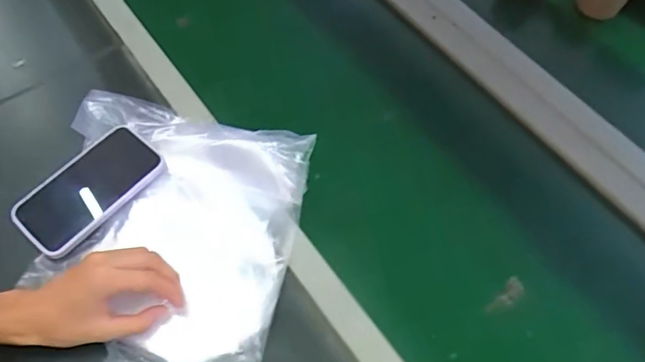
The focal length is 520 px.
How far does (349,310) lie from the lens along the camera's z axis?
0.476m

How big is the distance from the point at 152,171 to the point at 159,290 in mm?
138

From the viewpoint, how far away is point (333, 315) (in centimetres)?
47.5

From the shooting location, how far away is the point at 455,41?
725 millimetres

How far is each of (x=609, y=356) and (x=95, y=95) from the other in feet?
1.794

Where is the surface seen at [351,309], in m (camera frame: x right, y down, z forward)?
(0.024, 0.117, 0.477)

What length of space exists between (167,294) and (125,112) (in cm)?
21.8

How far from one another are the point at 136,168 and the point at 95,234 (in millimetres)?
80

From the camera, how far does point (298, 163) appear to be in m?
0.512

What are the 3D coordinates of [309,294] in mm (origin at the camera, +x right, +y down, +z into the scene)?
(-13, 106, 484)

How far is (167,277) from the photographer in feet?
1.433

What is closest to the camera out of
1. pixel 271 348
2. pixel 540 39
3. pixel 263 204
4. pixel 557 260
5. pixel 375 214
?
pixel 271 348

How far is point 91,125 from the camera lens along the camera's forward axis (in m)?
0.524

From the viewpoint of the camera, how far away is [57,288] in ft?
1.332

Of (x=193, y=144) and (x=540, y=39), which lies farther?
(x=540, y=39)

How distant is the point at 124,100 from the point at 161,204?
127 millimetres

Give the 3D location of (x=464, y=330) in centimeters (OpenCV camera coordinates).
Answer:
(12.8, 13.8, 49.6)

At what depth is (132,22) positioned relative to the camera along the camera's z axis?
2.014ft

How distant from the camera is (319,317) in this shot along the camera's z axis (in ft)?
1.551

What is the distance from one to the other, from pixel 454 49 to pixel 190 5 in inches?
14.25

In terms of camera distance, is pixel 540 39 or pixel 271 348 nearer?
pixel 271 348

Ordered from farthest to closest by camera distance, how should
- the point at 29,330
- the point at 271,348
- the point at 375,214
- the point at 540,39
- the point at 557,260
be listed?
the point at 540,39 > the point at 557,260 > the point at 375,214 > the point at 271,348 > the point at 29,330

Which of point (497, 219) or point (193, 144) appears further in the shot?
point (497, 219)
